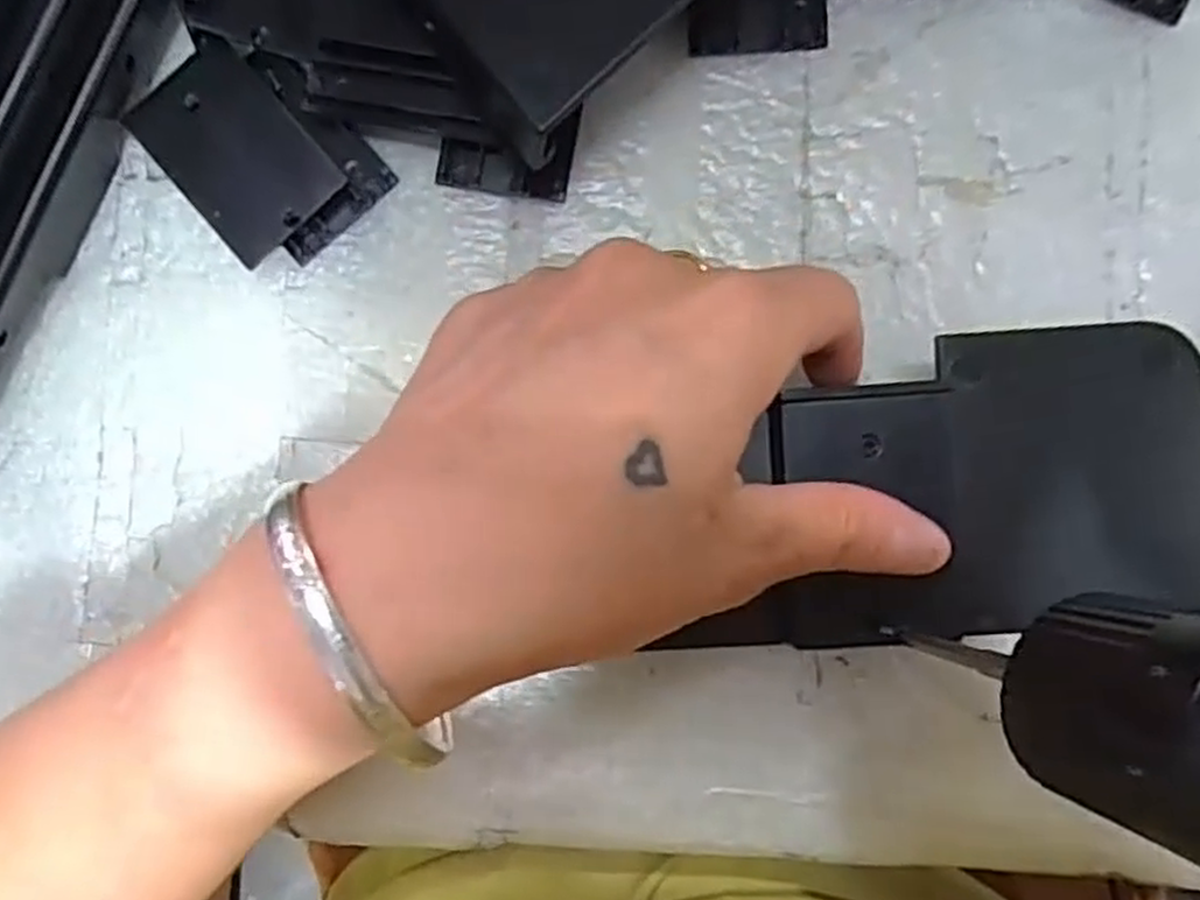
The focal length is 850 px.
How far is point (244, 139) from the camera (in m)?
0.226
